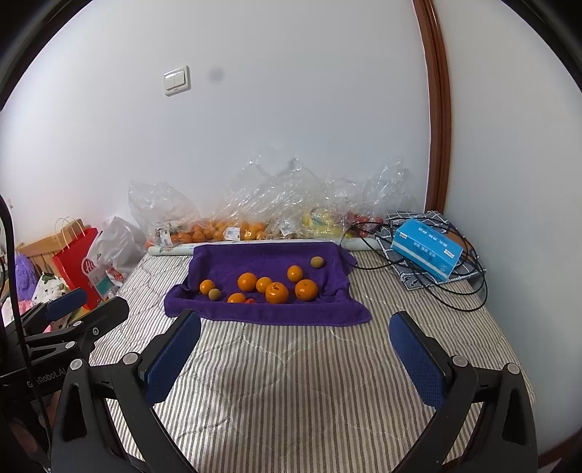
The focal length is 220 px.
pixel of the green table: not in view
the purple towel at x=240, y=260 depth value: 54.5 cm
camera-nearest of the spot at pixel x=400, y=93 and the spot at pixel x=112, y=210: the spot at pixel x=400, y=93
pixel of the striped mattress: x=291, y=364
